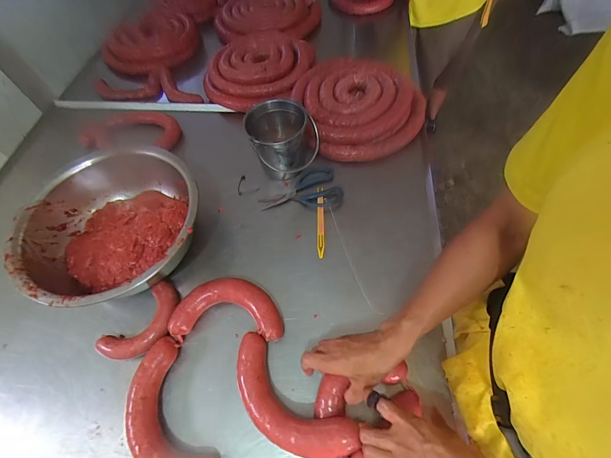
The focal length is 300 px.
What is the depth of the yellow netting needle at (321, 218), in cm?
66.0
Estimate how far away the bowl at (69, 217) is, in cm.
59.9
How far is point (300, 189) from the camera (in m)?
0.69
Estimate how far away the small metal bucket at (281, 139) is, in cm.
69.0
